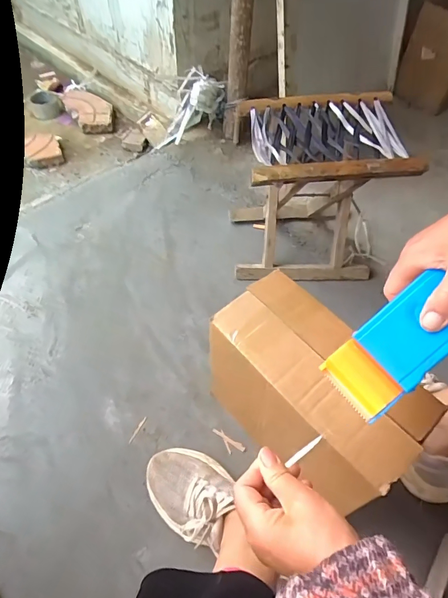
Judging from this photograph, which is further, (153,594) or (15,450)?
(15,450)

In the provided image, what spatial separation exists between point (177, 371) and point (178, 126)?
0.70m

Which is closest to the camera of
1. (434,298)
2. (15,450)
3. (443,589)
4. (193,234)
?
(434,298)

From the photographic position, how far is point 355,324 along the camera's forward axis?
777 millimetres

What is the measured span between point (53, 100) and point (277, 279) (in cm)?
109.2

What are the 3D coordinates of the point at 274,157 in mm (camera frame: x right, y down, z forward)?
(79, -222, 612)

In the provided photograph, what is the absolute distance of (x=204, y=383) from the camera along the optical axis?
0.68 meters

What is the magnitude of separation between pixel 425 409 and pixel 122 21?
112.6 centimetres

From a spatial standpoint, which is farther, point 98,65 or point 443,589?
point 98,65

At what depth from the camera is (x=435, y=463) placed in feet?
1.76

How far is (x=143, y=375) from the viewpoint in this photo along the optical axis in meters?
0.68

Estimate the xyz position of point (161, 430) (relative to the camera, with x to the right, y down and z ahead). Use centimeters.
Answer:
(-10.2, 21.2, 62.7)

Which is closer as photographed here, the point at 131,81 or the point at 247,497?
the point at 247,497

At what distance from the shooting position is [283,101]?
2.232ft

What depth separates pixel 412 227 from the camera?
1.00 metres

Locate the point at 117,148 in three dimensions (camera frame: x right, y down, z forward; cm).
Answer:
(-30.1, -42.6, 110.3)

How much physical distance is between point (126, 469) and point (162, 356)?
7.60 inches

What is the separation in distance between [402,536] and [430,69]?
1.20 meters

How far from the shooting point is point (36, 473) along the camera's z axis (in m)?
0.58

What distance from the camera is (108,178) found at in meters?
0.98

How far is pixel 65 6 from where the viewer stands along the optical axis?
115.8cm

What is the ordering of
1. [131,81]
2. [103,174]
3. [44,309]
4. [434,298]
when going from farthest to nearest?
[131,81]
[103,174]
[44,309]
[434,298]

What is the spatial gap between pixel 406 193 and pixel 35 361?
96.9cm
